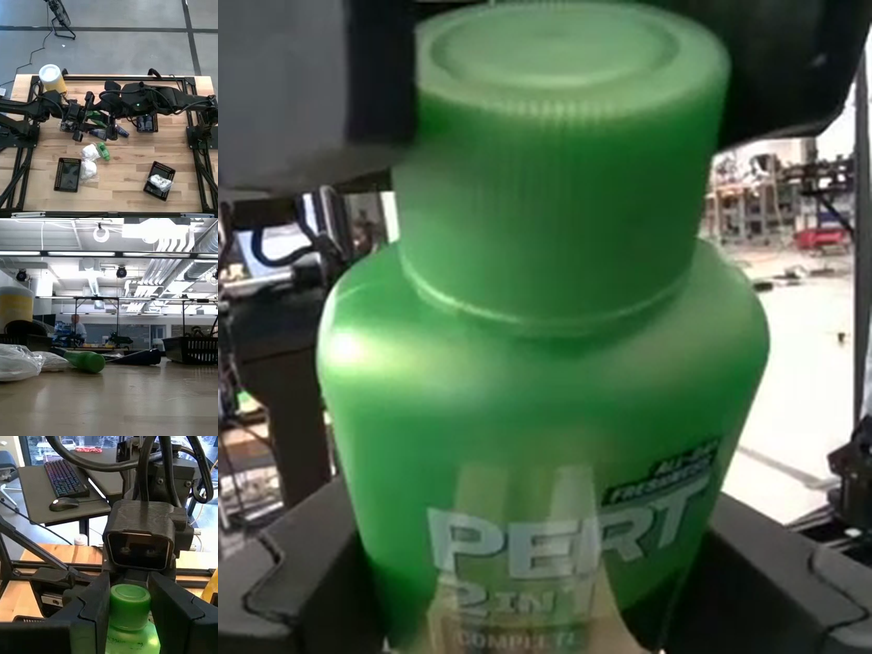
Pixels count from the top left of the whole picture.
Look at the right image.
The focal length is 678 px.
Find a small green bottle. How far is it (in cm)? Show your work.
Position in the image: (546, 480)
Opposite edges: (327, 300), (737, 437)
Size in pixels = sqrt((737 - 327)^2 + (437 - 300)^2) = 432 px
Physical size: about 4.1 cm
Distance from the camera = focal length * physical size / size in pixels = 678 * 4.1 / 432 = 6.4 cm
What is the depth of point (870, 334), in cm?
226.3
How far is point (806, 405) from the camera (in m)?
3.47
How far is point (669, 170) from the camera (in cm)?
4.9
